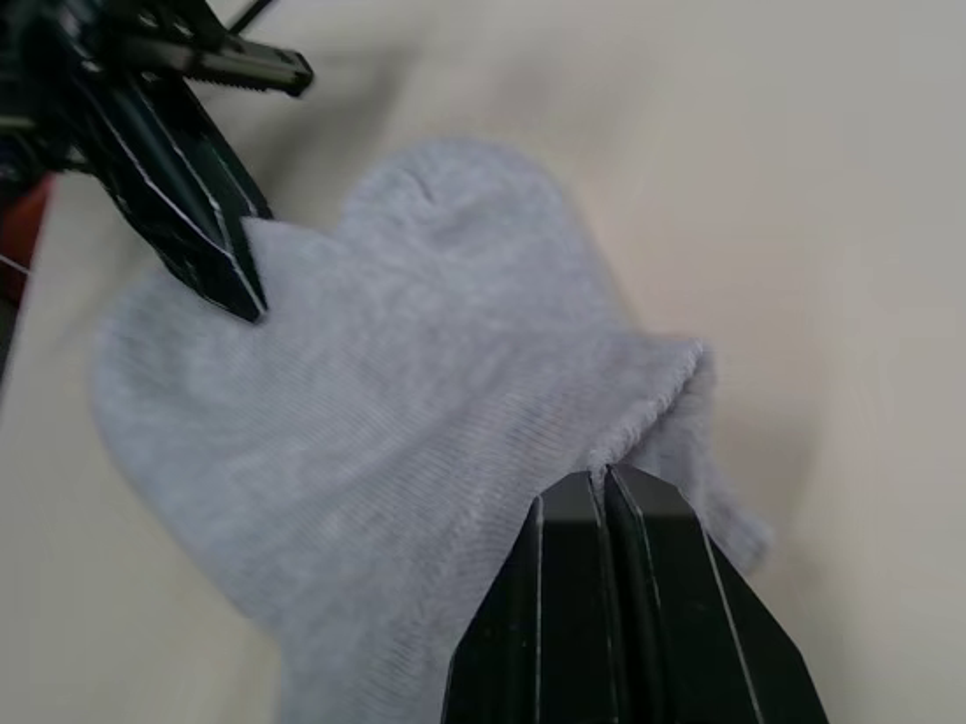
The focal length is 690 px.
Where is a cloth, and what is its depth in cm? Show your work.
Position in the image: (345, 456)
Endpoints: (222, 588), (701, 344)
Size in the image = sqrt((701 - 222)^2 + (588 - 344)^2) = 538 px
Real size ≈ 11.0 cm
Depth = focal length * real size / size in the image = 690 * 11.0 / 538 = 14.1 cm
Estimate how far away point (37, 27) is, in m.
0.163
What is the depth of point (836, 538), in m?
0.116
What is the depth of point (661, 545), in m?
0.071
